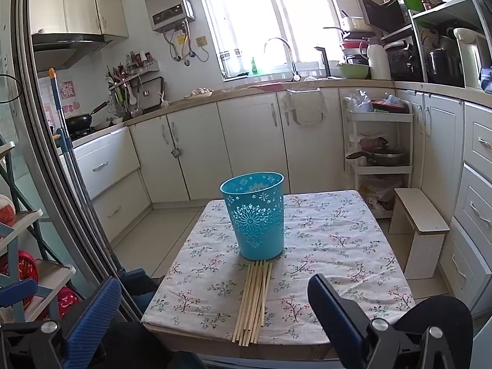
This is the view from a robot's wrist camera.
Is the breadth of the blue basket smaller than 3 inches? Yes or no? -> no
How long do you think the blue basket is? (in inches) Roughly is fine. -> 8 inches
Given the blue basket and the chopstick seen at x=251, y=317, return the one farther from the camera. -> the blue basket
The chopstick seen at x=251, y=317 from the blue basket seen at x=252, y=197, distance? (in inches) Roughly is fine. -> 8 inches
